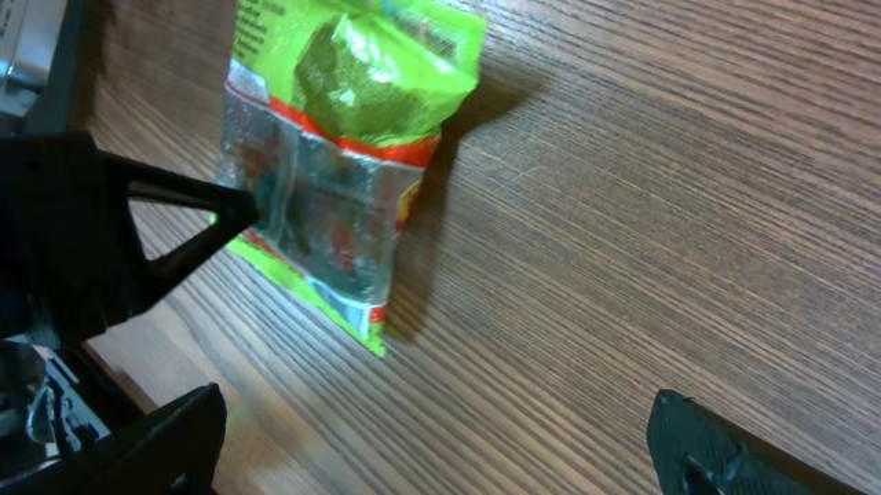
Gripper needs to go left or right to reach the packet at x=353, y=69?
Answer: left
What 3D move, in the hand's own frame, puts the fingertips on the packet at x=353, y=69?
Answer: 34 mm left / 62 mm up / 119 mm forward
